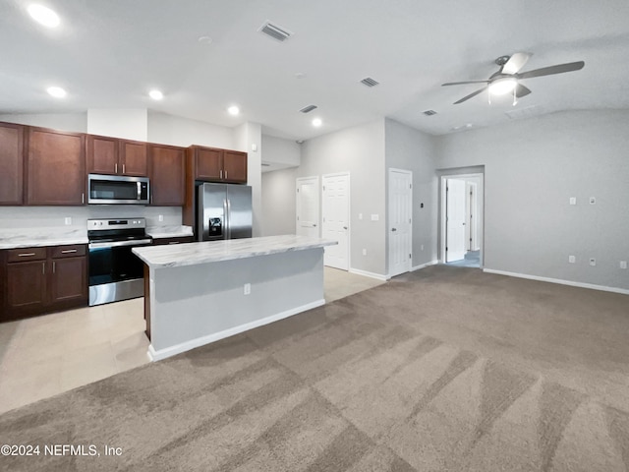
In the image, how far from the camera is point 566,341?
2828 mm

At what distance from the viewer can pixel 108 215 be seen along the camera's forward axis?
431cm

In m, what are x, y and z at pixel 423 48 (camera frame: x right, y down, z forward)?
(1.09, -1.89, 2.85)

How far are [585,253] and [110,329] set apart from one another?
697 centimetres

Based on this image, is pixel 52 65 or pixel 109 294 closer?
pixel 52 65

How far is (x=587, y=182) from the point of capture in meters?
4.67

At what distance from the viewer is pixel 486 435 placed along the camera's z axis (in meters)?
1.65

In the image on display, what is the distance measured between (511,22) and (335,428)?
3464 mm

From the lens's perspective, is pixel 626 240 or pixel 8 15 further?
pixel 626 240

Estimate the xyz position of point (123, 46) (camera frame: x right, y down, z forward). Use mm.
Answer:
(-1824, -1805, 2699)

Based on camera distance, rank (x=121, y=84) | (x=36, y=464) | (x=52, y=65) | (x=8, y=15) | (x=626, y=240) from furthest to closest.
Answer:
(x=626, y=240) → (x=121, y=84) → (x=52, y=65) → (x=8, y=15) → (x=36, y=464)

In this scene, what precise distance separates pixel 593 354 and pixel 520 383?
1.08 m

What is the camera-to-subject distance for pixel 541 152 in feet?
16.7

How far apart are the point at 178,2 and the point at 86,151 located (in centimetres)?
272

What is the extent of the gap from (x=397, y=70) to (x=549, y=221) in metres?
4.05

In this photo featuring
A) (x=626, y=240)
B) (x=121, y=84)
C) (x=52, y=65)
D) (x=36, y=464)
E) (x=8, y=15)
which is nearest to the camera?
(x=36, y=464)

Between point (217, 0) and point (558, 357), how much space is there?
13.5 ft

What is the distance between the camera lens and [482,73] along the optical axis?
3.38 m

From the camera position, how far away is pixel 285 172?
7.36 meters

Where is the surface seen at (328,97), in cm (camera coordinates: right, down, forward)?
(21, -202, 413)

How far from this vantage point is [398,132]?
5426mm

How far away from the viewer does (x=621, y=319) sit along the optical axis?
341cm
